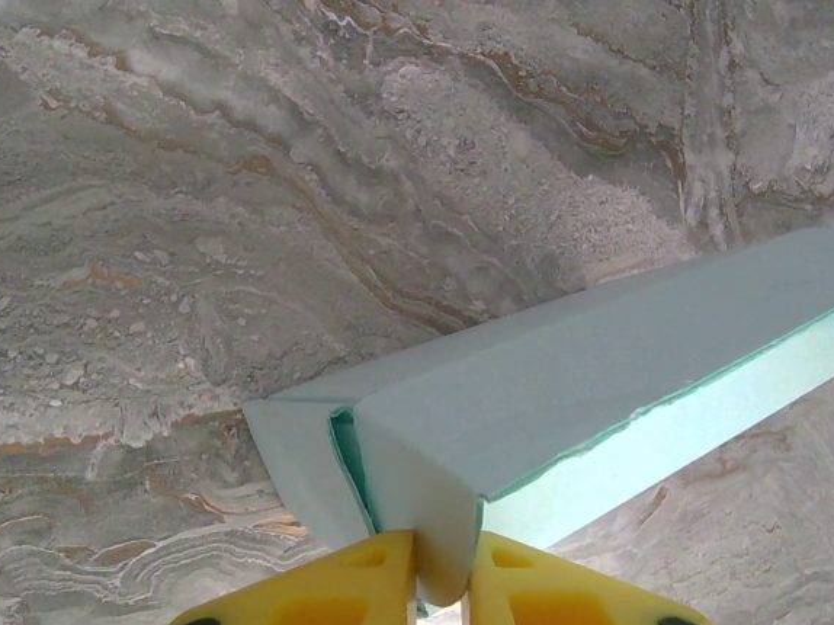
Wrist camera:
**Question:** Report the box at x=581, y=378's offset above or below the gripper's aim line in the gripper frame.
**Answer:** Go 24 mm up.

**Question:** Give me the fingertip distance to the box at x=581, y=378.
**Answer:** About 40 mm from the box at x=581, y=378.

